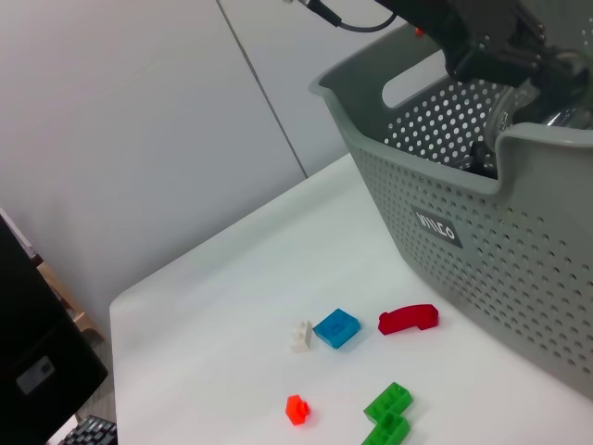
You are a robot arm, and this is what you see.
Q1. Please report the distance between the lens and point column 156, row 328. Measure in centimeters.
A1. 68.3

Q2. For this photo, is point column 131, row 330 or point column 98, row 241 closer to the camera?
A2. point column 131, row 330

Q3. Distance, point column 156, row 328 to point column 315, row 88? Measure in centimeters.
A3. 37.4

